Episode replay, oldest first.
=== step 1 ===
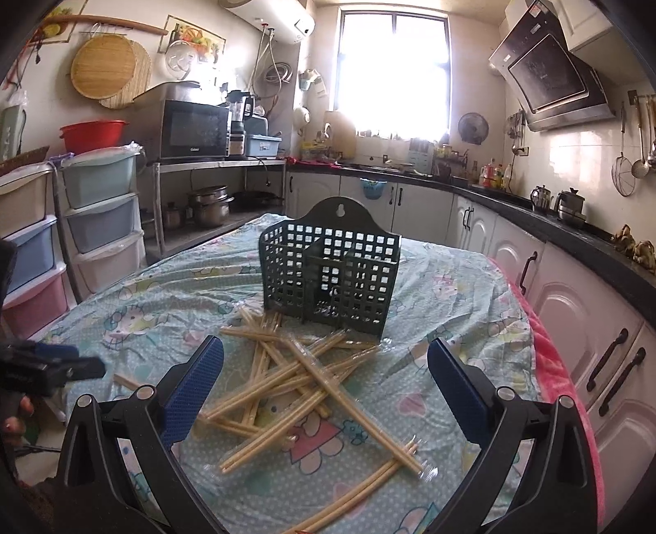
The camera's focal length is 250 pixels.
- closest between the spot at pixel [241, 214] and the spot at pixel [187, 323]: The spot at pixel [187, 323]
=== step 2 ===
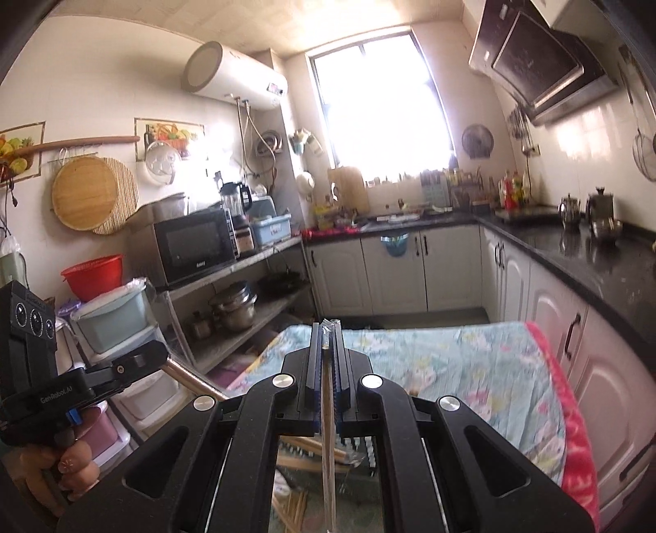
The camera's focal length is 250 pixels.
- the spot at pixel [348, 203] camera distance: 214.5 cm
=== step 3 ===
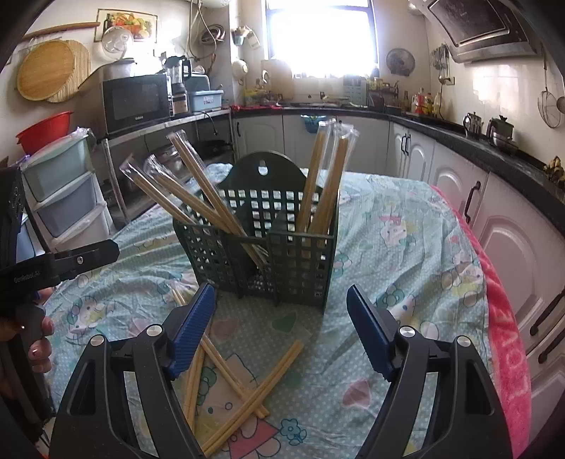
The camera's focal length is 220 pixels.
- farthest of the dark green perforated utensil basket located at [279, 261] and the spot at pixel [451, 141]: The spot at pixel [451, 141]
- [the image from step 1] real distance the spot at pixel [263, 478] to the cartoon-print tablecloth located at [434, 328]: 28.6 cm
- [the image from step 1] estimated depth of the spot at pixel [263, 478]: 13.8 cm
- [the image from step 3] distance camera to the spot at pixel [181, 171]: 113.1 cm
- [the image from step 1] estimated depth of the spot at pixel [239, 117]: 117.9 cm
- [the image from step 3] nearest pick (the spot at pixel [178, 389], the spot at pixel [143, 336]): The spot at pixel [143, 336]
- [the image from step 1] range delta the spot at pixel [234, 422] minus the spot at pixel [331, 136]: -186.8 cm
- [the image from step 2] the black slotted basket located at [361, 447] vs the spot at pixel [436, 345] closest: The black slotted basket located at [361, 447]
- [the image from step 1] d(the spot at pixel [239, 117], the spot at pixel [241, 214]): 61.2 cm
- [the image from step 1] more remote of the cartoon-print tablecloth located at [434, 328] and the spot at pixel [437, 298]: The spot at pixel [437, 298]
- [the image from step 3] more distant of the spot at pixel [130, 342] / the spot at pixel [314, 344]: The spot at pixel [314, 344]
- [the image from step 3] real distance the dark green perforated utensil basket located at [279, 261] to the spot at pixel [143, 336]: 15.9 cm
